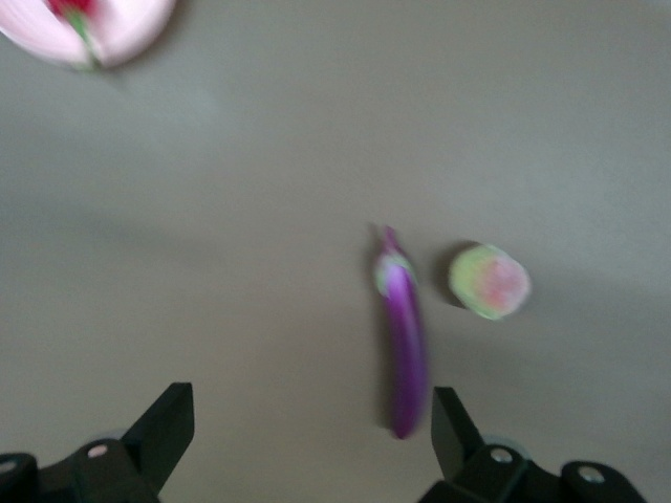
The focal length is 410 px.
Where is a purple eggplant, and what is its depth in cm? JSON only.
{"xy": [394, 278], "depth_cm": 41.9}
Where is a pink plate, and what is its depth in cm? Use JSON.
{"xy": [124, 26], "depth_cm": 38.4}
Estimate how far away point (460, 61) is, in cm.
41.3
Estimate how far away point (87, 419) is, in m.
0.477
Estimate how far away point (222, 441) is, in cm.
48.9
